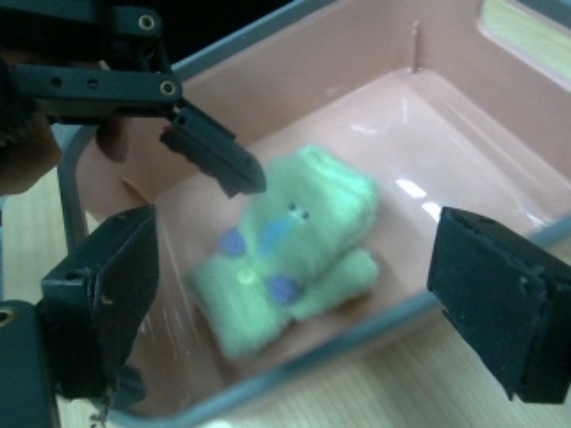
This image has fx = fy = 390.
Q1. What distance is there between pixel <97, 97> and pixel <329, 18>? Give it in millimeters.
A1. 182

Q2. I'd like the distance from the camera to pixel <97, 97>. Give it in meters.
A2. 0.118

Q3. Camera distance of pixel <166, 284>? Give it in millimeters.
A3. 256

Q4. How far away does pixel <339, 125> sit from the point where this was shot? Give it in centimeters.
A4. 29.1

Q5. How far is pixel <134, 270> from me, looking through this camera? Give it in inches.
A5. 3.2

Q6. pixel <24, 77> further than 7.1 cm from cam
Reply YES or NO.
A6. YES

